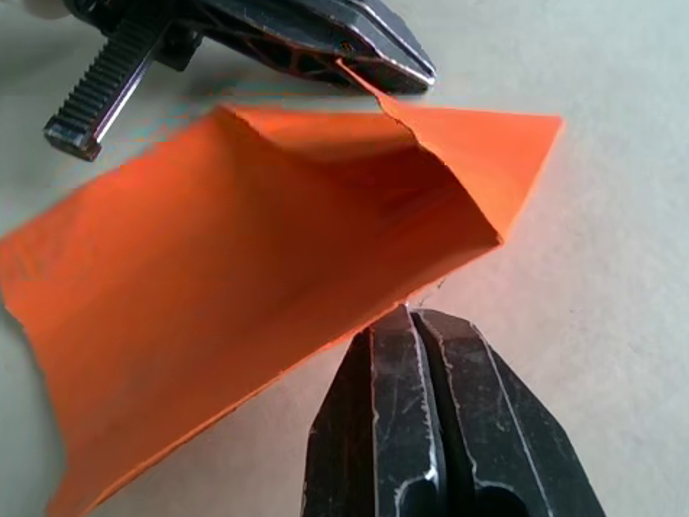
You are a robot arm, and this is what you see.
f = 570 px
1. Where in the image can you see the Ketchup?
Not in this picture.
